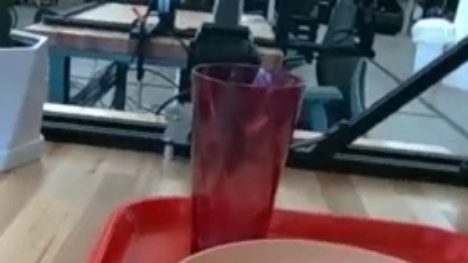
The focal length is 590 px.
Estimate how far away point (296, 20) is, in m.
2.13
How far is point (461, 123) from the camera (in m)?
3.39
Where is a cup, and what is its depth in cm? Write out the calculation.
Location: (247, 96)
Opposite edges: (191, 158), (285, 158)
Span in pixels = 285 − 191 = 94 px
Real span ≈ 7.5 cm
Depth = focal length × real span ÷ span in pixels = 590 × 7.5 ÷ 94 = 47.1 cm
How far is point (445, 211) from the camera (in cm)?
67.1
